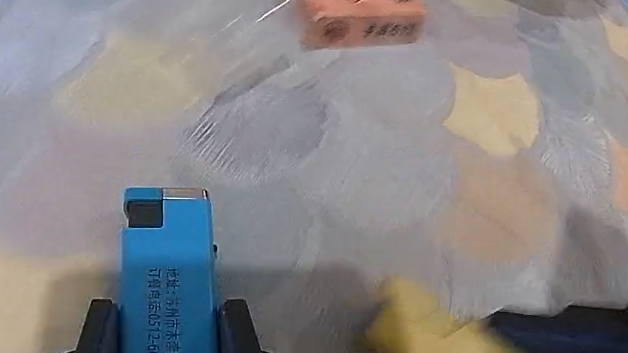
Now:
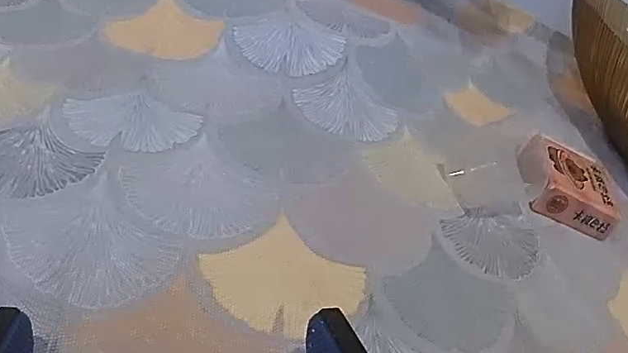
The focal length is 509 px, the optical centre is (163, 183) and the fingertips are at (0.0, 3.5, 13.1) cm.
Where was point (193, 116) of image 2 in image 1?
out of view
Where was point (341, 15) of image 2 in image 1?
out of view
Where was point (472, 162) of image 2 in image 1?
[208, 30]
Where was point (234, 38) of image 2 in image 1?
out of view
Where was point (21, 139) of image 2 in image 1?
out of view
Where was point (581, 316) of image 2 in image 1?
[411, 160]
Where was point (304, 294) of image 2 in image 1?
[33, 326]
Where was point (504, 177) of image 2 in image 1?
[258, 27]
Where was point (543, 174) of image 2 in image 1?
[303, 5]
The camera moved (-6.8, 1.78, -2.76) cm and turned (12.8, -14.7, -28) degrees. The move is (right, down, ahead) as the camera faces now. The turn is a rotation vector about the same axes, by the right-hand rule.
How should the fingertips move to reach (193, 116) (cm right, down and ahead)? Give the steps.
In image 1: out of view, so can't triangulate
Depth ~ 20.4 cm
Right of the camera = (x - centre x) * depth / focal length = (193 - 163) * 20.4 / 509 = 1.2 cm
Down from the camera = (y - centre y) * depth / focal length = (116 - 183) * 20.4 / 509 = -2.7 cm
Offset = (right, down, depth) - fingertips = (1.2, -2.7, 20.4) - (0.0, 3.5, 13.1) = (1.2, -6.2, 7.3) cm
Between the fingers? no
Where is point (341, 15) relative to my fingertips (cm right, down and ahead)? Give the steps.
In image 1: out of view, so can't triangulate
Depth ~ 25.1 cm
Right of the camera ~ 9.6 cm
Down from the camera ~ -9.1 cm
Offset = (right, down, depth) - fingertips = (9.6, -9.1, 25.1) - (0.0, 3.5, 13.1) = (9.6, -12.6, 12.0) cm
Between the fingers? no
